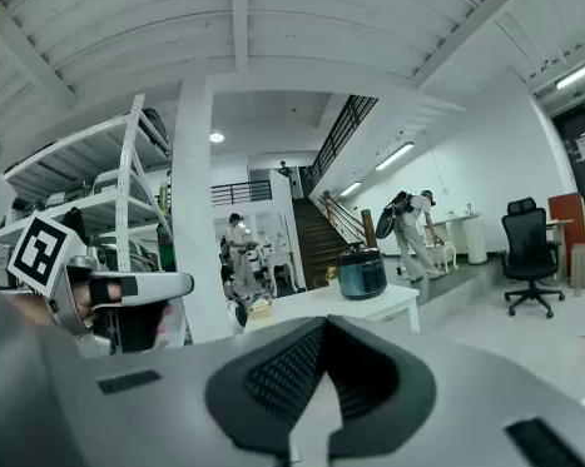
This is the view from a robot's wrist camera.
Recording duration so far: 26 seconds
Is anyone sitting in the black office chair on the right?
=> No, it's empty.
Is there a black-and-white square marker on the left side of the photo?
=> Yes, a black-and-white square marker is visible on the left.
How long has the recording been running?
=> The recording has been running for 26 seconds.
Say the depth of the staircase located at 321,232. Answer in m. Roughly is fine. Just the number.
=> 5.0
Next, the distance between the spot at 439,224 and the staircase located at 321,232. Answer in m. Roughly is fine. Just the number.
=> 2.9
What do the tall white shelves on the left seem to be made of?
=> The shelves seem to be made of painted metal.
